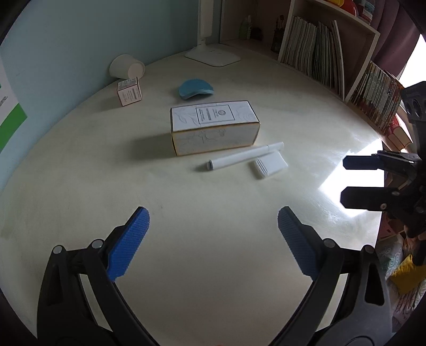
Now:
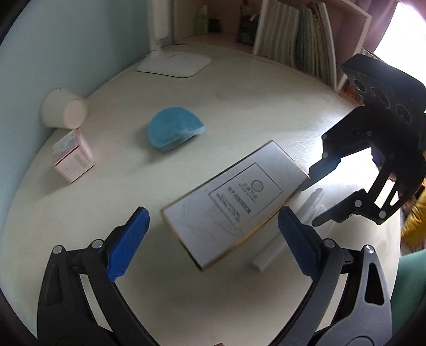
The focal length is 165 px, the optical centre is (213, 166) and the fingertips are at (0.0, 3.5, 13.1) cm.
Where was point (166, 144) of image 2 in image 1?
[187, 94]
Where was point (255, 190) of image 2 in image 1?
[219, 114]
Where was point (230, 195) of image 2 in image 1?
[205, 111]
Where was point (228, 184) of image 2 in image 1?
[207, 107]
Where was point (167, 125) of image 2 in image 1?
[191, 86]
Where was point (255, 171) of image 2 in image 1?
[225, 107]
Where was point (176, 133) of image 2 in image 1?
[195, 91]
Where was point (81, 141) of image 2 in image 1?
[138, 83]
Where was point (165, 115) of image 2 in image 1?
[192, 82]
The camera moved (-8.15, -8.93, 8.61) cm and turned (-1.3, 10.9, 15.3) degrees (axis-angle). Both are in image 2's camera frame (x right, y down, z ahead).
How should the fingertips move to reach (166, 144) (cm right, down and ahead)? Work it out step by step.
Same point in image 1: (187, 94)
Lens distortion: too large to triangulate
Depth by eye ~ 18.3 cm
Right of the camera ~ -5.4 cm
Down from the camera ~ -2.5 cm
From the fingertips = (right, down, depth) - fingertips = (-5.4, -2.5, 18.3) - (0.0, 3.5, 13.1) = (-5.4, -6.0, 5.2) cm
Is that point where the fingertips would close? no
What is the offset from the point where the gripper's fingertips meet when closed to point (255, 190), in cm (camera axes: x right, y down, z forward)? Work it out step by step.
Same point in image 1: (219, 114)
Lens distortion: small
Without the rotation = (219, 114) rotated by (1.3, -10.9, -15.3) degrees = (173, 113)
Shift in x = 173 - 255 = -82 px
Pixels from centre = 173 - 213 = -40 px
Depth = (focal length * move right - pixels from centre * move ahead) / shift = (165 * (-8.15) - (-40) * 8.61) / (-82) = (-1344.75 - (-344.4)) / (-82) = -1000.35 / (-82) = 12.2 cm
Right of the camera ~ 3.2 cm
Down from the camera ~ 1.9 cm
From the fingertips = (right, down, depth) - fingertips = (3.2, 1.9, 12.2) - (0.0, 3.5, 13.1) = (3.2, -1.6, -0.9) cm
Is that point where the fingertips would close? no
